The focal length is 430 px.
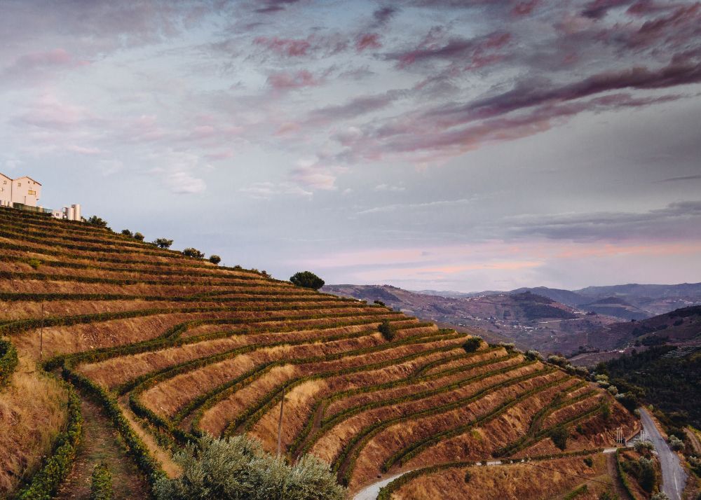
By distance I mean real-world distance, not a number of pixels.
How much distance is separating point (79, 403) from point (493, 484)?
51184mm

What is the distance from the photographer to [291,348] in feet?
232

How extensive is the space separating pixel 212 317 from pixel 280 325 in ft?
40.6

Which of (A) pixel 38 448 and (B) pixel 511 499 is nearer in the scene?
(A) pixel 38 448

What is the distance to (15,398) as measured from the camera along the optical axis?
25.8 metres

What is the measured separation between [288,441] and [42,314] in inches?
1249

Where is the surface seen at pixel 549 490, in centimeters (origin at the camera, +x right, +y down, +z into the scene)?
(2840, 3441, 6156)

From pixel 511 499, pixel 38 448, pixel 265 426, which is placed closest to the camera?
pixel 38 448

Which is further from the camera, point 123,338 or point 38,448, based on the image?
point 123,338

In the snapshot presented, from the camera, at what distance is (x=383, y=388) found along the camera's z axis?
68.6 metres

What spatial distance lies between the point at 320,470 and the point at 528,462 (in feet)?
161

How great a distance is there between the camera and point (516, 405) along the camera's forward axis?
7938 cm

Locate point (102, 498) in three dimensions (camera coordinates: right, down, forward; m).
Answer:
(-11.06, 11.13, 19.23)

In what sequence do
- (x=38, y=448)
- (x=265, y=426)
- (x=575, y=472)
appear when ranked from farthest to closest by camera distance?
1. (x=575, y=472)
2. (x=265, y=426)
3. (x=38, y=448)

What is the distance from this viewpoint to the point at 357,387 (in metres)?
67.2

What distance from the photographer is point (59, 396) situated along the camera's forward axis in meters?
30.7

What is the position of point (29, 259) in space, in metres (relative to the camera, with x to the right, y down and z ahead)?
(-45.88, 1.35, 61.62)

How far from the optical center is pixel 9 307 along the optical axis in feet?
159

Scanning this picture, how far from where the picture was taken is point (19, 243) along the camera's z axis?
68500 millimetres

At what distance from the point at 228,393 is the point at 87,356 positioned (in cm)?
1513

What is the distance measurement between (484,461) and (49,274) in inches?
2656

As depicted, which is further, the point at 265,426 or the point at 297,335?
the point at 297,335

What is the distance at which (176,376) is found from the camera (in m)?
48.3
